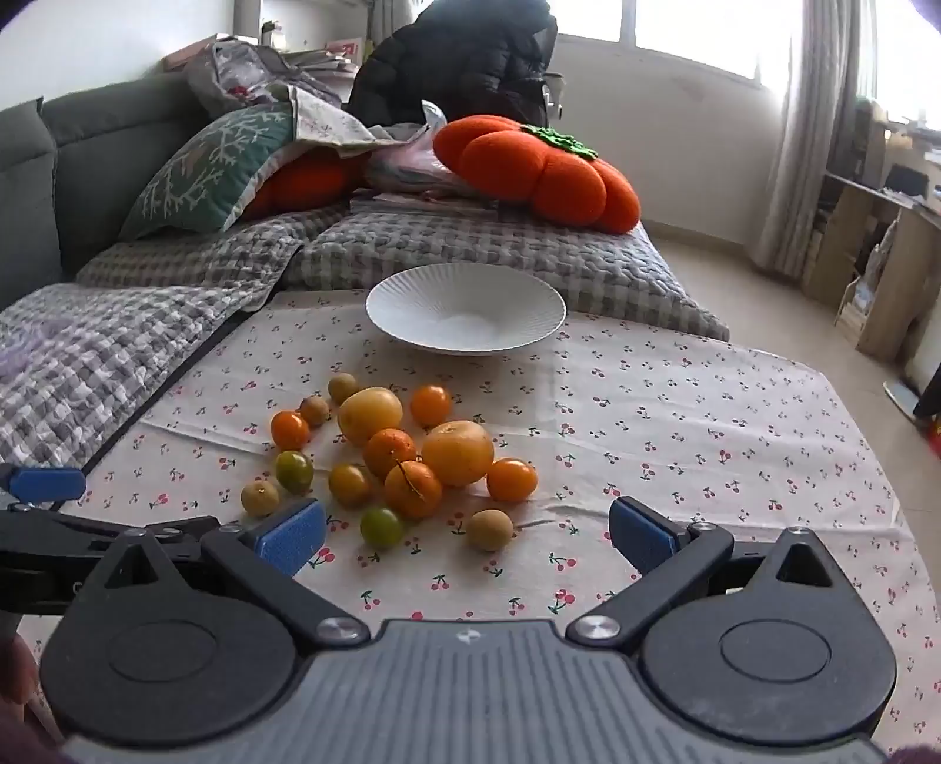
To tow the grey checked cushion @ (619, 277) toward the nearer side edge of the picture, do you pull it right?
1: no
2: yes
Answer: 2
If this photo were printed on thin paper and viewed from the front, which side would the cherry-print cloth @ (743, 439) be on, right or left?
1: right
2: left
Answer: 1
